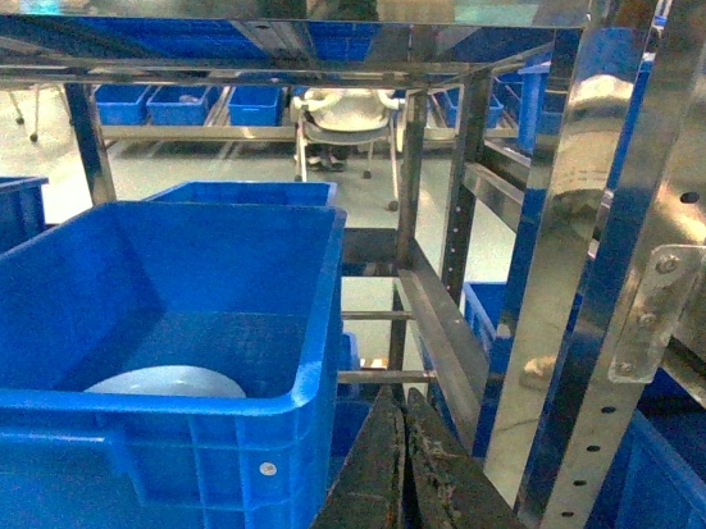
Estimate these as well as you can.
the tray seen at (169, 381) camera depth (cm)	55.6
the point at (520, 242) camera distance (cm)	37.0
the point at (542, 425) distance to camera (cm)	43.5
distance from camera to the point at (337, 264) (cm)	50.5
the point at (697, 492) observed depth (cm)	48.4
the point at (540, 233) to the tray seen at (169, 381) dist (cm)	41.7
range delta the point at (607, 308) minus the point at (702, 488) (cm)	-8.6
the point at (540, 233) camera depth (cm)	34.1
